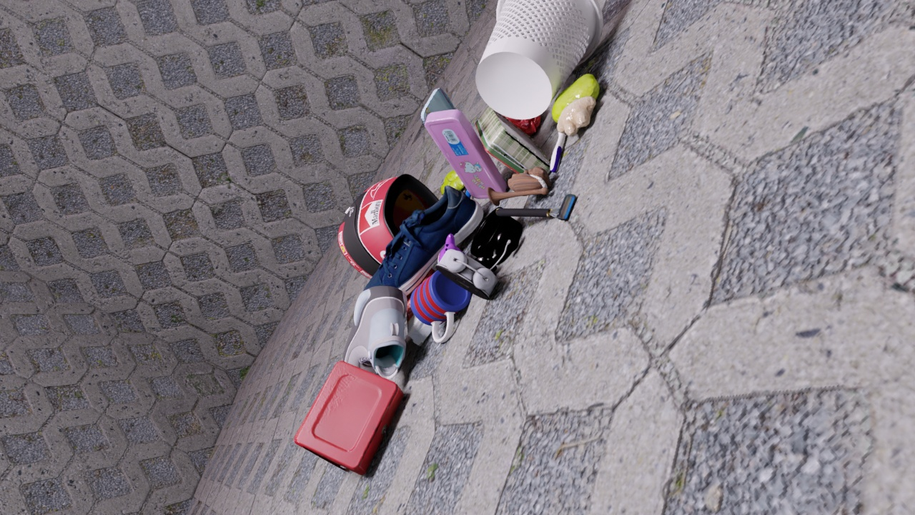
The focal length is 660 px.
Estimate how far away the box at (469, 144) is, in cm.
117.7
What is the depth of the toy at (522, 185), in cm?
102.9
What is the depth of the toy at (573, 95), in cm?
104.3
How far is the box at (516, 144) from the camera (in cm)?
112.9
